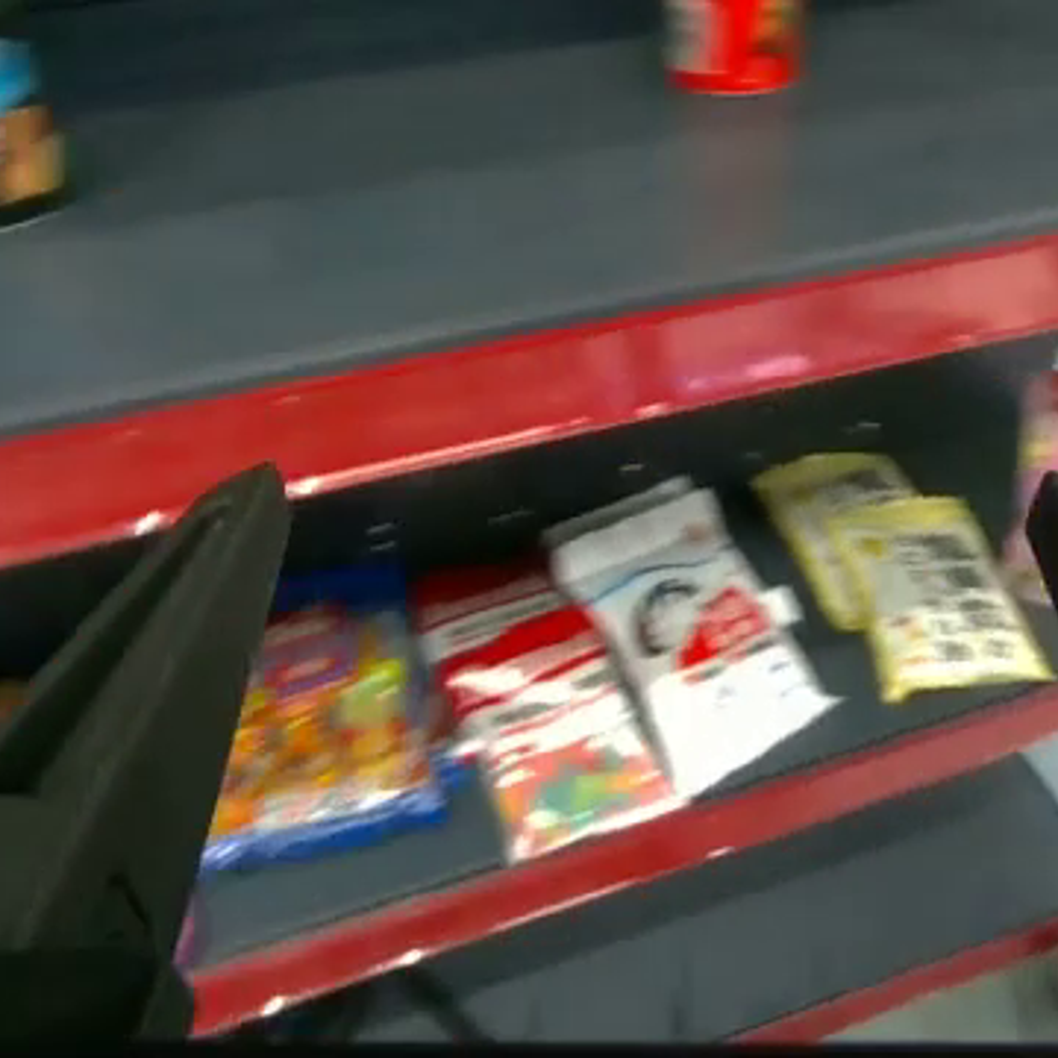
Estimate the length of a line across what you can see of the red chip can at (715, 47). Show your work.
Physical size: about 6.8 cm
Edge pixels: (668, 47), (797, 47)
Apparent size = 797 - 668 = 129 px
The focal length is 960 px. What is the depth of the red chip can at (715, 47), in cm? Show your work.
Depth = focal length * physical size / apparent size = 960 * 6.8 / 129 = 50.6 cm
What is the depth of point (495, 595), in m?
0.778
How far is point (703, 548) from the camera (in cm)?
76.7
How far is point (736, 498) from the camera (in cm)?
87.3
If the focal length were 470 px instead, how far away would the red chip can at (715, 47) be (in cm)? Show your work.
Depth = focal length * physical size / apparent size = 470 * 6.8 / 129 = 24.8 cm
